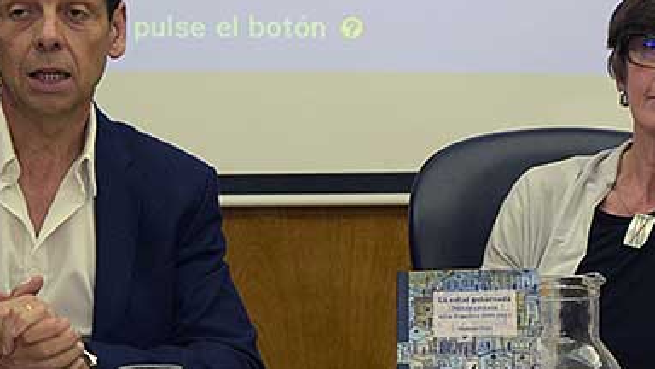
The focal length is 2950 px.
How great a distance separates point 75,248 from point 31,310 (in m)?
0.60

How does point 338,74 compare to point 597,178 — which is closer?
point 597,178

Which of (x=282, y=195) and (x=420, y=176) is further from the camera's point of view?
(x=282, y=195)

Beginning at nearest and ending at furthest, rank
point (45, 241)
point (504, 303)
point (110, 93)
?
point (504, 303) → point (45, 241) → point (110, 93)

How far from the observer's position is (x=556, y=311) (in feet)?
11.5

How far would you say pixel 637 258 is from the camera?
497cm

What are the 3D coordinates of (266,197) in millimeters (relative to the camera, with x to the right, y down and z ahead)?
(-129, 27, 6295)

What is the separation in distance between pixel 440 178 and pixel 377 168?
4.13 ft

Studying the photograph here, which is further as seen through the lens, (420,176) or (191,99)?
(191,99)

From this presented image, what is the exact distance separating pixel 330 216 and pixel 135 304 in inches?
74.9

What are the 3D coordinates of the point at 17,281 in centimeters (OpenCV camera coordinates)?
(-47, 15, 452)

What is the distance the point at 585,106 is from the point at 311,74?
595mm

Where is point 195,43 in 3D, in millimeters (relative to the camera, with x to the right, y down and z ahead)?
(-280, -298, 6255)

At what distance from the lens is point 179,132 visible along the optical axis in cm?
627

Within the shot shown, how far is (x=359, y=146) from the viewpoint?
6318 mm

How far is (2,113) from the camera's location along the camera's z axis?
4644 mm

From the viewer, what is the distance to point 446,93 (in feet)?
20.7

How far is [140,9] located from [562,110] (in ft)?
3.05

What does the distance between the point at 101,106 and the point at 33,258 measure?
5.73 ft

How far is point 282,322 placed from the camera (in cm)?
641

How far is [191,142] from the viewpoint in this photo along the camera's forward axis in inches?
247

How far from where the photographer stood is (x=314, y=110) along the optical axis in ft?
20.7

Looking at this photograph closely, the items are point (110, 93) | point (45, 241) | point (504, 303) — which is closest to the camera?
point (504, 303)
